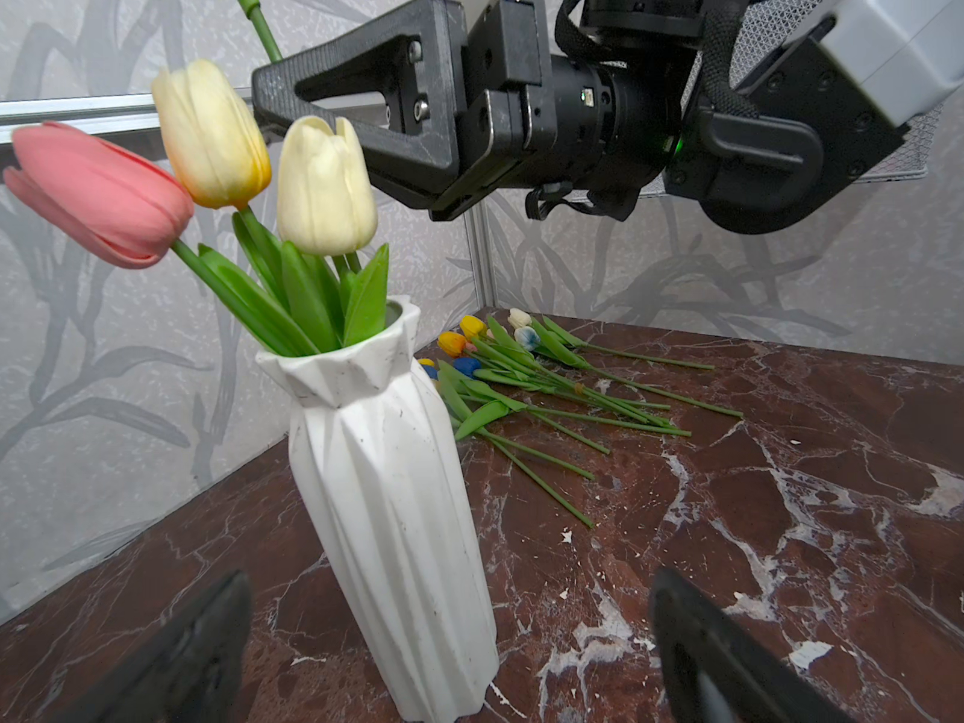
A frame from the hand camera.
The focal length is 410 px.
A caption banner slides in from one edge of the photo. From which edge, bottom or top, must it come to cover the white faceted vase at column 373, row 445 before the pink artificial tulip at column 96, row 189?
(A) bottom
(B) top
(A)
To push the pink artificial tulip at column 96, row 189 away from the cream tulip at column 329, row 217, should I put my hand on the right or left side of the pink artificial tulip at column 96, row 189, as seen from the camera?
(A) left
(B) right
(B)
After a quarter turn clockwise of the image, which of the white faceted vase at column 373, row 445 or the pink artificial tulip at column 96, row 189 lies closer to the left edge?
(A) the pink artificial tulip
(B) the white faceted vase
(B)
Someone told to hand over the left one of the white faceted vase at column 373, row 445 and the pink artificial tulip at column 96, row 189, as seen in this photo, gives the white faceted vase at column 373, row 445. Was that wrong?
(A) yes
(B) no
(A)
